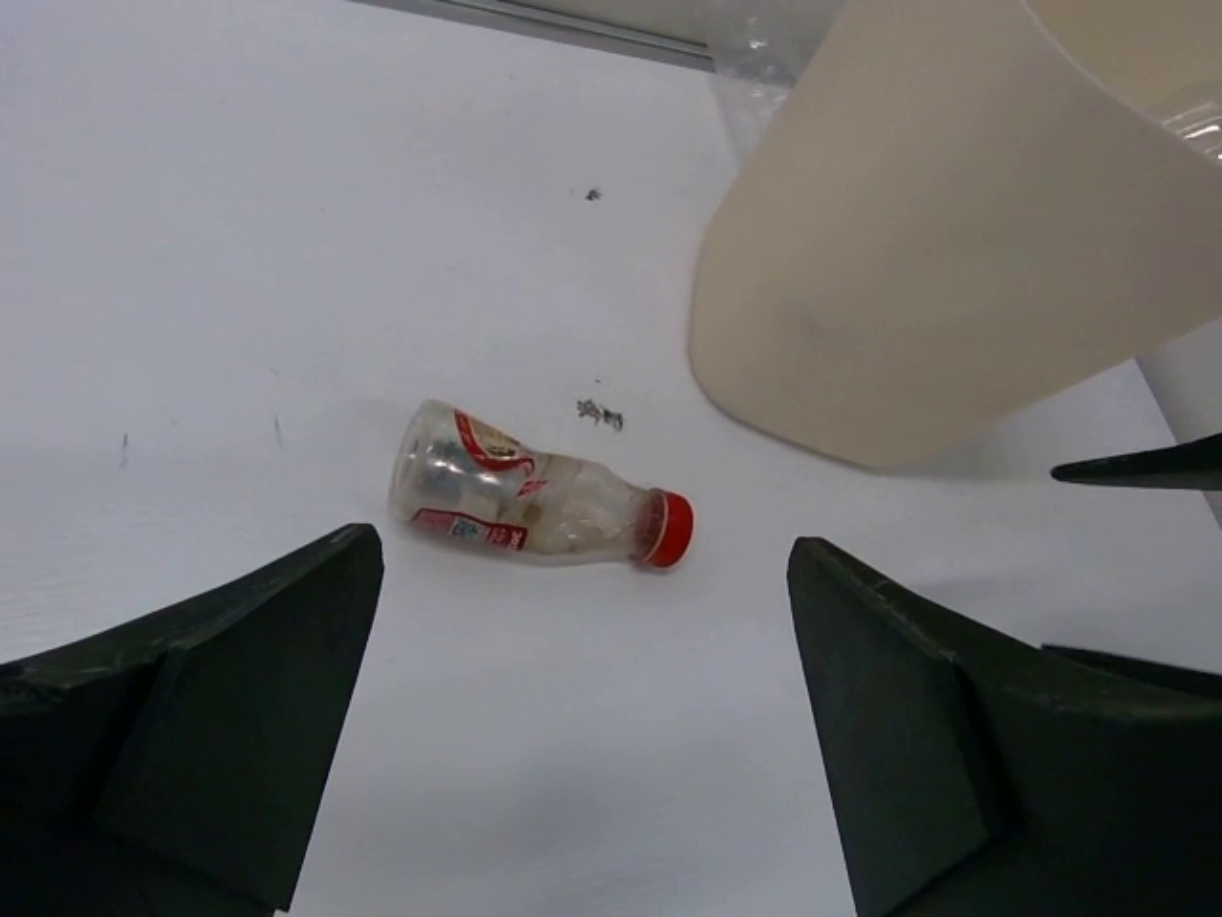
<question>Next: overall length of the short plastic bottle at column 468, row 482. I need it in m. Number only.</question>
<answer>0.149</answer>
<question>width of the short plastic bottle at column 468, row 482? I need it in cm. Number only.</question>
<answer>5.0</answer>
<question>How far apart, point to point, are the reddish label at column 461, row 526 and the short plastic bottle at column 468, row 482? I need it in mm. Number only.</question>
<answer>24</answer>
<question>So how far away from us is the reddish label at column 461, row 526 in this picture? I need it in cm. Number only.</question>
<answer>34.2</answer>
